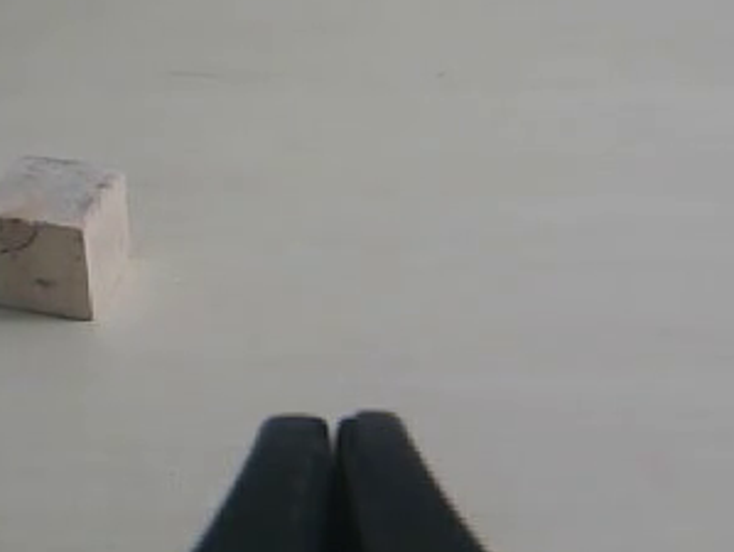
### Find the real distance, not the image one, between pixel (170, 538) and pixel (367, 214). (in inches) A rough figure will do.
7 in

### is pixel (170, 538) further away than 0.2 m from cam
yes

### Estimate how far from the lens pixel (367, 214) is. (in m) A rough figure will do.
0.47 m

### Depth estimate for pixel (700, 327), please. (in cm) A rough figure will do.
42 cm

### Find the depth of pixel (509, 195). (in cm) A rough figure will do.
48 cm

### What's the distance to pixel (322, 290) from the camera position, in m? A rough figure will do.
0.43 m

